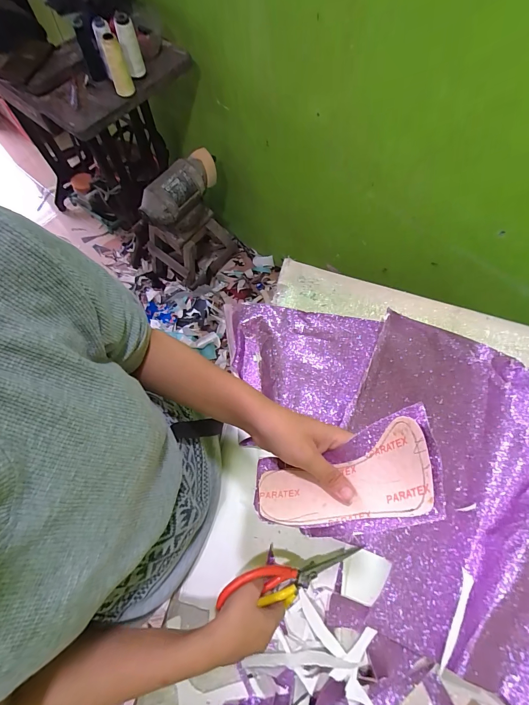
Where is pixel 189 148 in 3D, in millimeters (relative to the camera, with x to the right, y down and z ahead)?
(-309, -840, 1347)

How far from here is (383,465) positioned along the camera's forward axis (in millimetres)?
283

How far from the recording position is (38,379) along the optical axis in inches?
8.32

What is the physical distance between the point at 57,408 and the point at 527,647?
23.63 inches

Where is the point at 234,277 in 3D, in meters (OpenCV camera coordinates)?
(-0.139, -0.349, 1.522)

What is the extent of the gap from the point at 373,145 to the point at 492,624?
48.00 inches

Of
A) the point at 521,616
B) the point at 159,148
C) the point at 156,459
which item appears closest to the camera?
the point at 156,459

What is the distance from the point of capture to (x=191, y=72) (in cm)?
95.8

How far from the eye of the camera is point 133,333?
1.099 feet

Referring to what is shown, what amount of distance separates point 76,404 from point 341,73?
3.212 ft

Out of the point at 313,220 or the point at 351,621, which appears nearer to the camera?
the point at 351,621

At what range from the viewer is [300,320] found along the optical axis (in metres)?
0.610

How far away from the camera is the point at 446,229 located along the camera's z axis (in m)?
0.831

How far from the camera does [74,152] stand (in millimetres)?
1685

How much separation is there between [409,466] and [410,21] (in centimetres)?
85.7

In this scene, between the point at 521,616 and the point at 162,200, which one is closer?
the point at 521,616

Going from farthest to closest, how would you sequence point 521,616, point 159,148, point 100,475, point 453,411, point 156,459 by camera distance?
point 159,148, point 453,411, point 521,616, point 156,459, point 100,475

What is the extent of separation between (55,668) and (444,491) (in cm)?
53.1

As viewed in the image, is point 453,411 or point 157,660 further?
point 453,411

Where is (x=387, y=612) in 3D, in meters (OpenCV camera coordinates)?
(0.170, 0.359, 0.452)

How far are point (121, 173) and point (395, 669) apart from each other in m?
1.560

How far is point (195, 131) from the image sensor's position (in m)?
1.237

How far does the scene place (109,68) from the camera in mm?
813
